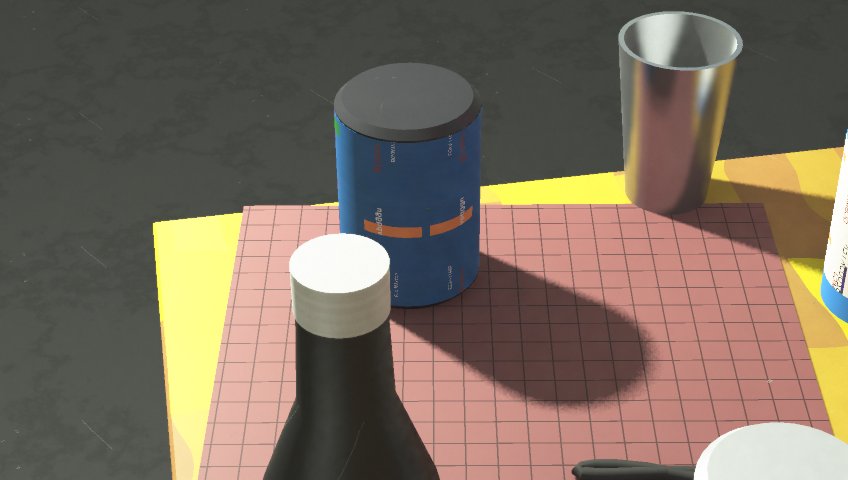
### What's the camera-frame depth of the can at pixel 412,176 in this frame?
about 30.6 inches

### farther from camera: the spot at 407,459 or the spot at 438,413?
the spot at 438,413

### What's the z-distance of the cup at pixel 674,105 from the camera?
about 33.4 inches

